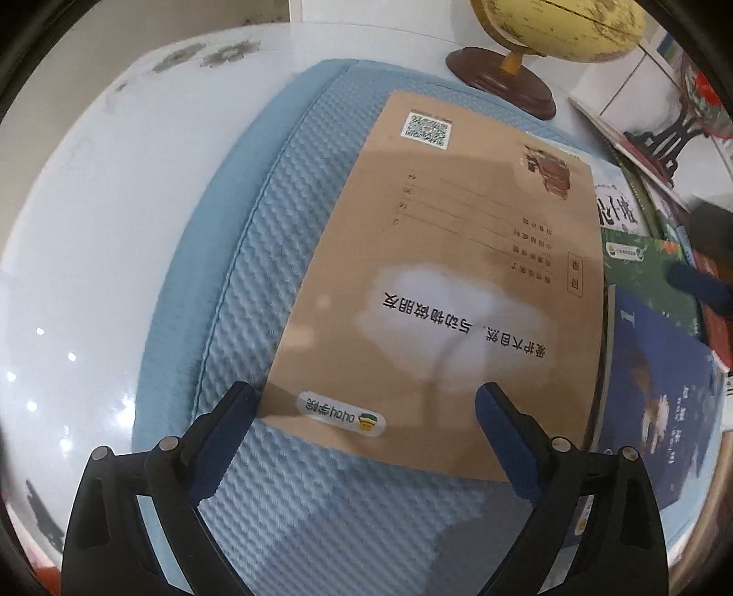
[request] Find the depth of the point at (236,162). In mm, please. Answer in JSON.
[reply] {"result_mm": 139}
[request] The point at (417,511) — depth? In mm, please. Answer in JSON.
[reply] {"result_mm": 90}
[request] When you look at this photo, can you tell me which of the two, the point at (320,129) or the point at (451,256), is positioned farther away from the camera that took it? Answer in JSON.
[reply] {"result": "point at (320,129)"}
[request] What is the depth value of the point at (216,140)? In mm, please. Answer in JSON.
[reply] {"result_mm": 150}
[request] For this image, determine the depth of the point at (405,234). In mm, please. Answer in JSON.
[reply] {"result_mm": 119}
